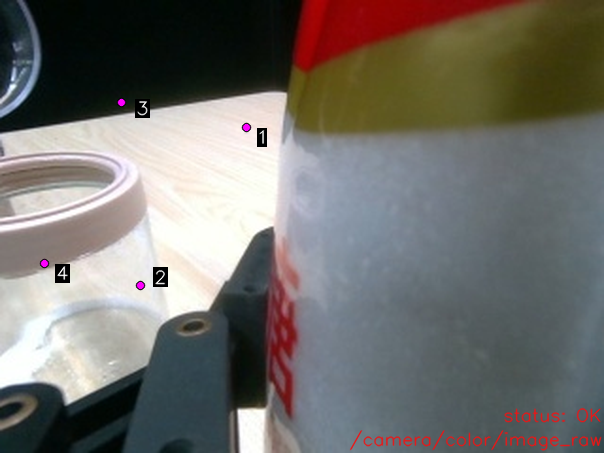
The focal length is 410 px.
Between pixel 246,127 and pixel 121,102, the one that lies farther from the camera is pixel 121,102.
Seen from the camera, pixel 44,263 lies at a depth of 5.8 inches.
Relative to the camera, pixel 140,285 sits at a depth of 7.2 inches.
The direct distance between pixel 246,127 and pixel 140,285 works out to 16.1 inches.
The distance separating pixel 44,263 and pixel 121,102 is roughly 28.3 inches.
